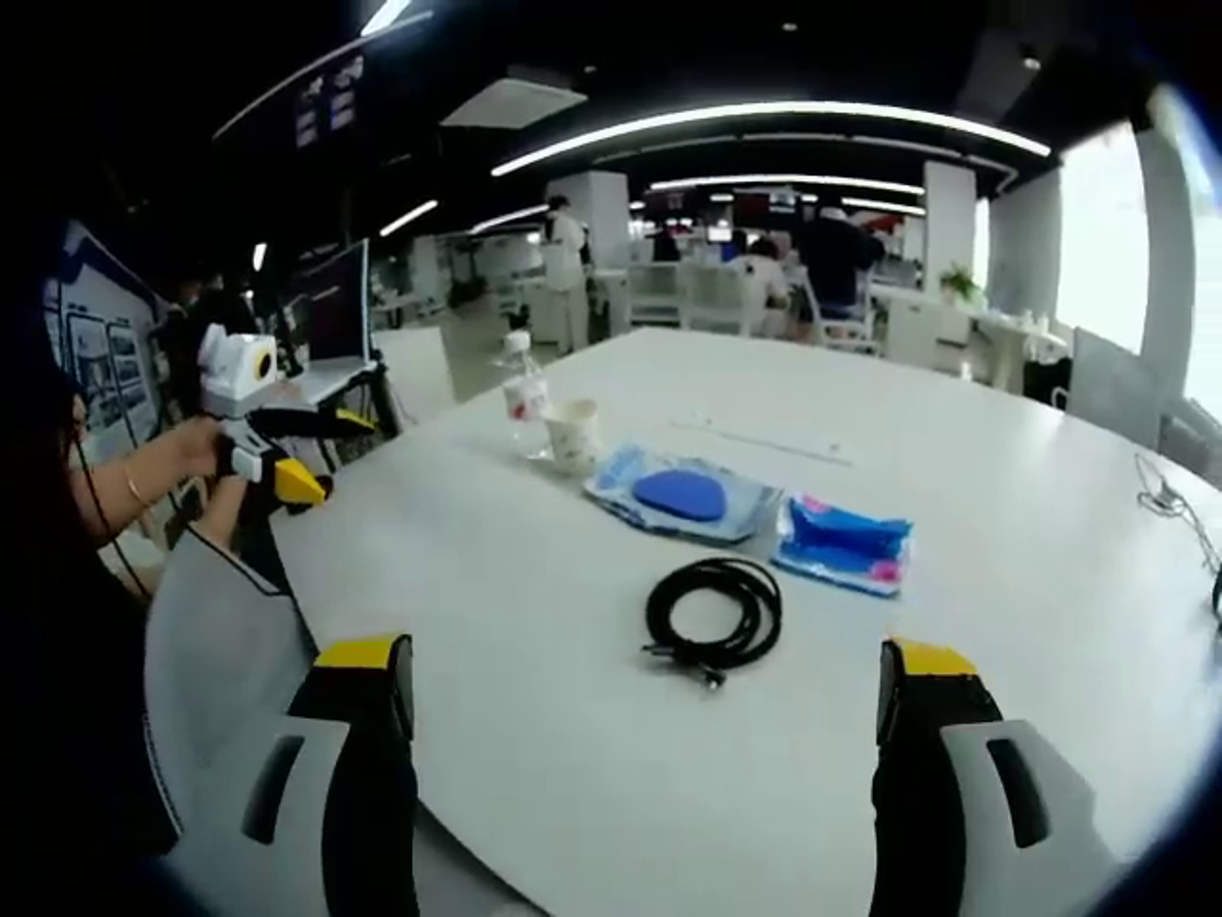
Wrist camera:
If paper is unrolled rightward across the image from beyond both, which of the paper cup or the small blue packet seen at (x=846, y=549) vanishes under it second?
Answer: the small blue packet
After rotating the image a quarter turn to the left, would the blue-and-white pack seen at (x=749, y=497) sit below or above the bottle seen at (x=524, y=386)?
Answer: above
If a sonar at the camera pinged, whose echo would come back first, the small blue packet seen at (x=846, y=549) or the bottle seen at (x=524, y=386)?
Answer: the small blue packet
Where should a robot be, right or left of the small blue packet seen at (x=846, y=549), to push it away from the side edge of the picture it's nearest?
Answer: right
